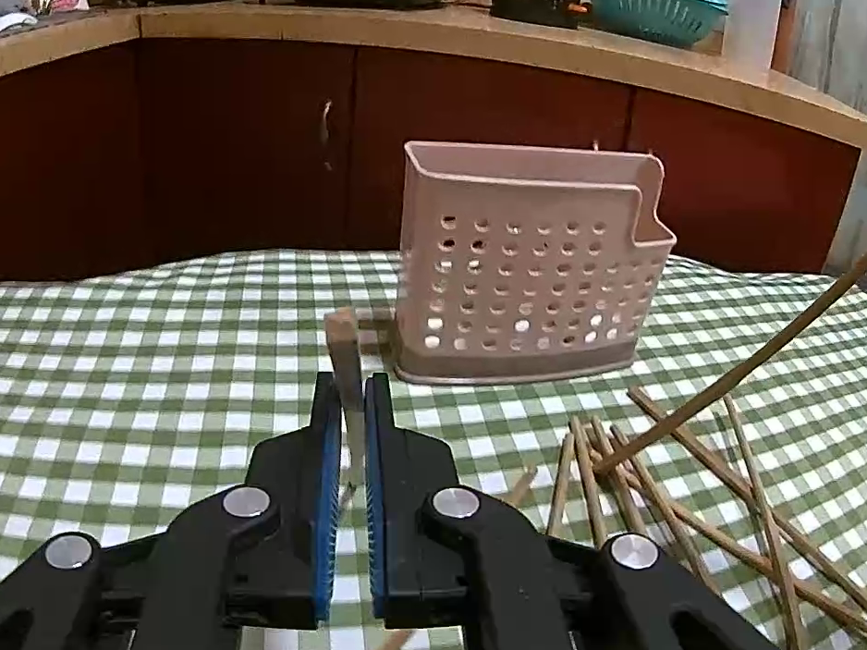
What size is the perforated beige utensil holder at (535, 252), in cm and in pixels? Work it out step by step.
Physical span ≈ 15.5 cm
Opposite edges: (529, 380), (542, 148)
Span in the image = sqrt((542 - 529)^2 + (380 - 148)^2) = 232 px
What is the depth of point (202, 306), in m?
0.43
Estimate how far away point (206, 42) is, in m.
0.77
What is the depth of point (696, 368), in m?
0.38
